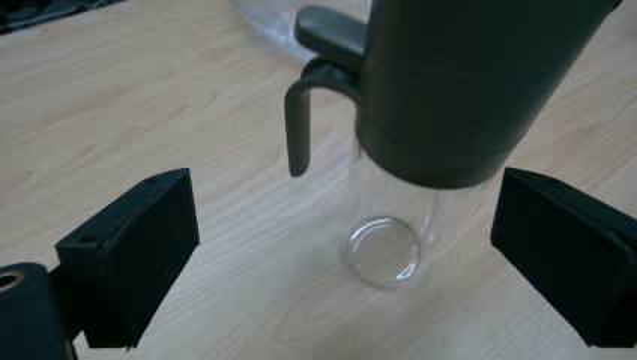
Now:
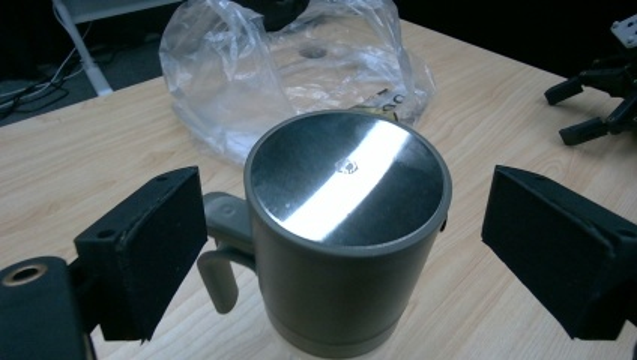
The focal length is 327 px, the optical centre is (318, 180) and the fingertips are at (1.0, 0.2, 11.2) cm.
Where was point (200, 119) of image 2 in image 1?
[264, 7]
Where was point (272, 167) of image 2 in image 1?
out of view
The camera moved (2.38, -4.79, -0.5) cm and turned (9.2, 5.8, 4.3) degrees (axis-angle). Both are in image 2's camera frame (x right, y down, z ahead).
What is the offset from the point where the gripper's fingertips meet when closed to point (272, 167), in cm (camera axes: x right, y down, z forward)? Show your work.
Match in image 1: out of view, so can't triangulate
Depth by eye ≈ 9.9 cm
Right of the camera = (x − centre x) × depth ÷ focal length = (272 − 318) × 9.9 ÷ 327 = -1.4 cm
Down from the camera = (y − centre y) × depth ÷ focal length = (167 − 180) × 9.9 ÷ 327 = -0.4 cm
Offset = (right, down, depth) − fingertips = (-1.4, -0.4, 9.9) − (1.0, 0.2, 11.2) = (-2.4, -0.6, -1.3) cm
Between the fingers? maybe
